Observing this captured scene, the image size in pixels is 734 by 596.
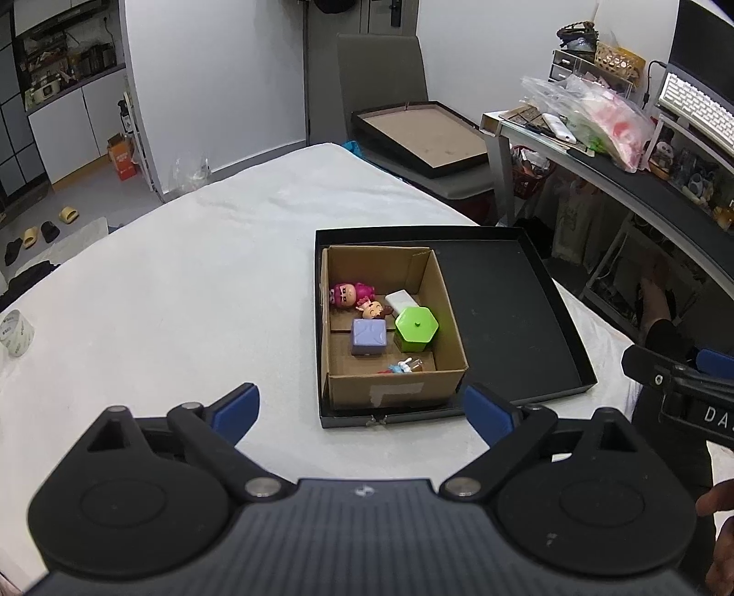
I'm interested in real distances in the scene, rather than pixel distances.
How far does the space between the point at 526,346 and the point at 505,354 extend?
0.042 m

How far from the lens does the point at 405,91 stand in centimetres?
101.3

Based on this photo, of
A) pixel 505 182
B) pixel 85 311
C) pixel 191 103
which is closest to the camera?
pixel 85 311

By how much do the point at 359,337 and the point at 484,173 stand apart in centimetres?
72.7

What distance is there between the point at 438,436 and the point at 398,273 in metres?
0.234

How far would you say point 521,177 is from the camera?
756mm

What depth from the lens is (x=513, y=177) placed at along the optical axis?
731mm

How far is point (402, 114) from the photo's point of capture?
0.990m

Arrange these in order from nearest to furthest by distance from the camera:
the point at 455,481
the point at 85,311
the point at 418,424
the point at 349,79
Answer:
the point at 455,481, the point at 418,424, the point at 85,311, the point at 349,79

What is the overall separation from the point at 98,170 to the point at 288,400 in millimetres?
2570

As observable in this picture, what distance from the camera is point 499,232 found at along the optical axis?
61.9cm

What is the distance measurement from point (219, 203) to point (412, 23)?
38.77 inches

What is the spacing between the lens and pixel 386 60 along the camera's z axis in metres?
0.912

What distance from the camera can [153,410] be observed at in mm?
385

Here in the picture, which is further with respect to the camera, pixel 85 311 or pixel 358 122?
pixel 358 122

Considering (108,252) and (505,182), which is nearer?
(108,252)

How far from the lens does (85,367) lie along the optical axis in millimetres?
413

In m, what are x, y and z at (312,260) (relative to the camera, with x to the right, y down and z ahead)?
(-0.087, -0.079, 0.582)

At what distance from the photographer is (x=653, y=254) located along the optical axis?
60.4 centimetres

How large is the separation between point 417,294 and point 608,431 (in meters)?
0.451

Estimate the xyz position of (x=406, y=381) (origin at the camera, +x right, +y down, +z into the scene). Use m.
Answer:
(0.045, 0.079, 0.349)

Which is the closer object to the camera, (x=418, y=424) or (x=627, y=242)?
(x=418, y=424)

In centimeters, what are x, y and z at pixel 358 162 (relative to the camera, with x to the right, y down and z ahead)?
(-1.2, -36.7, 81.8)
